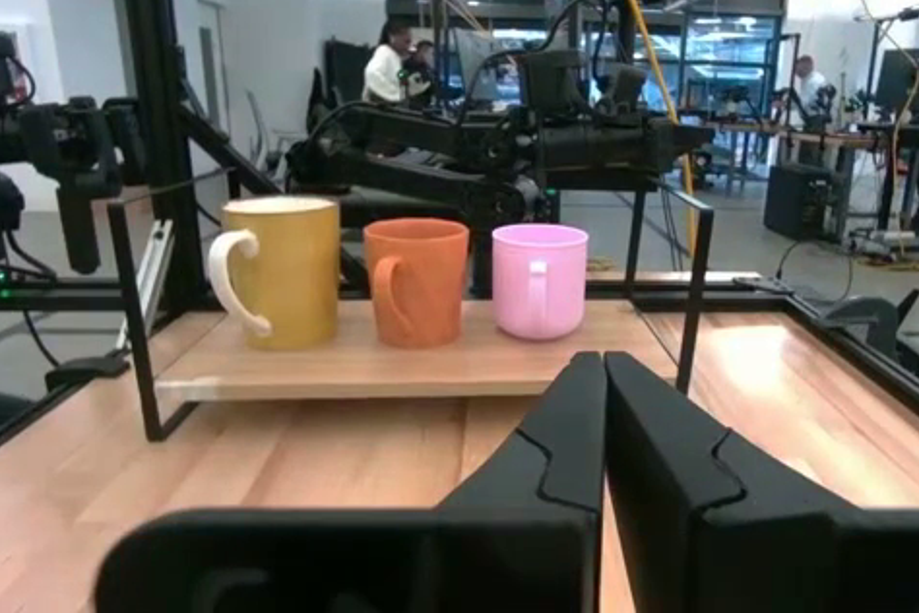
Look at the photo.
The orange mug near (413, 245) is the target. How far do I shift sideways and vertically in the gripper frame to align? Shift 117 millimetres left and 101 millimetres down.
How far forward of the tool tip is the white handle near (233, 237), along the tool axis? Still 354 millimetres.
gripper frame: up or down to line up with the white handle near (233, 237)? Move the gripper down.
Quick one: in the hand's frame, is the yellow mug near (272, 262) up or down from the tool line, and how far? The gripper should go 113 millimetres down.
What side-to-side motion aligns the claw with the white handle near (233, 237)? About 248 millimetres left.
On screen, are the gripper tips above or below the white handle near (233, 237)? The gripper tips appear below the white handle near (233, 237) in the shot.
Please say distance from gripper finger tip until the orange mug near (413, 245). The orange mug near (413, 245) is 408 millimetres away.
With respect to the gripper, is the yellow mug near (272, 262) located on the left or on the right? It's left for the yellow mug near (272, 262).
